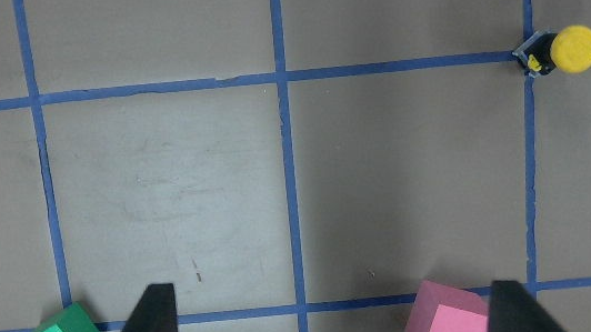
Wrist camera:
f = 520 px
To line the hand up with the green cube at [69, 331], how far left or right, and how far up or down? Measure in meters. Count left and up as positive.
(0.235, -0.188)
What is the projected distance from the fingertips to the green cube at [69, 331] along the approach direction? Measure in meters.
0.303
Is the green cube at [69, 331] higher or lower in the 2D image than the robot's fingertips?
lower
